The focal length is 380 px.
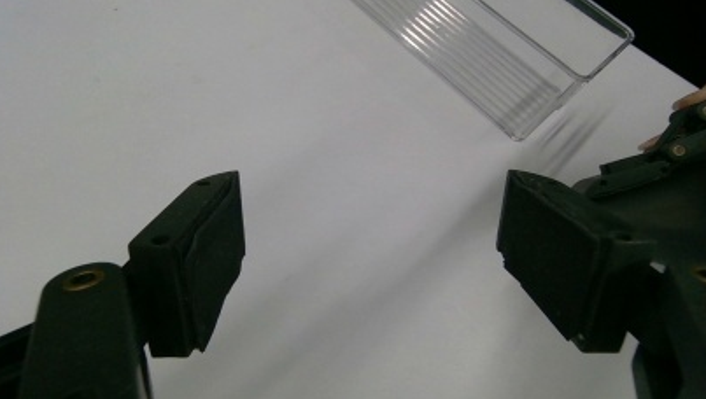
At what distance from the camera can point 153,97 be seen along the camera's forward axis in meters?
0.259

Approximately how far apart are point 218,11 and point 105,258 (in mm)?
220

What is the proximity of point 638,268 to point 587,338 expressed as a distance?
18 mm

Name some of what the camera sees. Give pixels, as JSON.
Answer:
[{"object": "clear plastic tray", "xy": [503, 56]}]

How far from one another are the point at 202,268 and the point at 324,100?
23.5cm

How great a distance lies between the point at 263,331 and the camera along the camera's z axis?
8.06 inches

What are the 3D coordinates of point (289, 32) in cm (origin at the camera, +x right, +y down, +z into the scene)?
(-5.4, -14.2, 32.0)

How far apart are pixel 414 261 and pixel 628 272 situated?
17.5cm

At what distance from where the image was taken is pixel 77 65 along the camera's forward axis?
0.258m

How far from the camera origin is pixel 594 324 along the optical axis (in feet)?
0.250

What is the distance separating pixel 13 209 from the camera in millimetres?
205

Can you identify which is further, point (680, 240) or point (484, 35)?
point (484, 35)

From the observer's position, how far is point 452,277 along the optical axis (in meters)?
0.246

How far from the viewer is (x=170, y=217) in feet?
0.252

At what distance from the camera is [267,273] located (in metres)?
0.220

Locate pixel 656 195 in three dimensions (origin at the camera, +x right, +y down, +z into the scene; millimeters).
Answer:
(148, -2, 186)

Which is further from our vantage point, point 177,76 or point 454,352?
point 177,76

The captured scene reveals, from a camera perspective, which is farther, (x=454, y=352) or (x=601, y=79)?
(x=601, y=79)
